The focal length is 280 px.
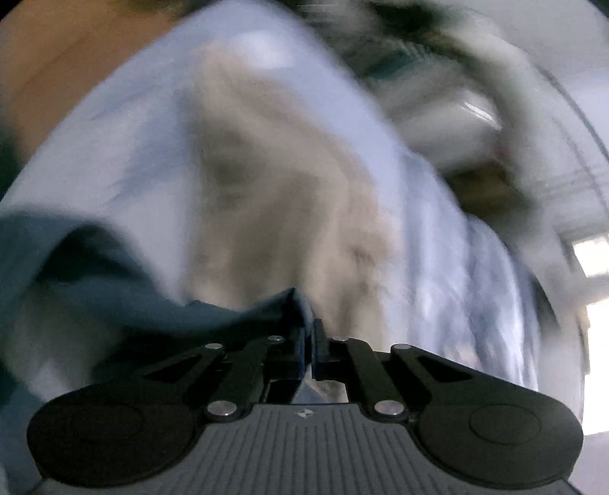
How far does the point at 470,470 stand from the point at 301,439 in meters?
0.03

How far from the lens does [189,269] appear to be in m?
0.21

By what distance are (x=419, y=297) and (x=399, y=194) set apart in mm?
217

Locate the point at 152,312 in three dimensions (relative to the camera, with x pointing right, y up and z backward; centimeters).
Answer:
(-8.8, -3.2, -14.8)

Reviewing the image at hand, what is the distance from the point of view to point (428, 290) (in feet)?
1.83

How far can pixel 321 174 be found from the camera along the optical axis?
23.1 centimetres

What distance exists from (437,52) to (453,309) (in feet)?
3.78

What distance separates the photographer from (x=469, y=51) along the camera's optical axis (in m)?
0.72

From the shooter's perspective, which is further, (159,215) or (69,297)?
(159,215)

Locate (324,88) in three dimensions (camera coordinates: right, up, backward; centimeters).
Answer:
(3.6, 29.9, -43.9)

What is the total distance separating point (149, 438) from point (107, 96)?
0.26 metres

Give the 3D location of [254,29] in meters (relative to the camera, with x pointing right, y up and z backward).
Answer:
(-0.078, 0.357, -0.334)

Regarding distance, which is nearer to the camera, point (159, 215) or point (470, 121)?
point (159, 215)

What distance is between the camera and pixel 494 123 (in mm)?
776

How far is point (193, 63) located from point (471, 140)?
1014 millimetres

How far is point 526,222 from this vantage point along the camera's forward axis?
3.607ft

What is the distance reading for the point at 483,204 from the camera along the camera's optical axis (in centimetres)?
112.2

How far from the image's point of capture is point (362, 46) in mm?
1058

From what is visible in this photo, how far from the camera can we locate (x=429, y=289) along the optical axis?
563 millimetres

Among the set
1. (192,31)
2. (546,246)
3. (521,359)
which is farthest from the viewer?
(546,246)

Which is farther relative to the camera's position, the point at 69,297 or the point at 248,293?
the point at 248,293

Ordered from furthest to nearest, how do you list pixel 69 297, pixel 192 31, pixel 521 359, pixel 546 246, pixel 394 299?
pixel 546 246, pixel 521 359, pixel 394 299, pixel 192 31, pixel 69 297

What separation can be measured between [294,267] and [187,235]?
9.0 centimetres
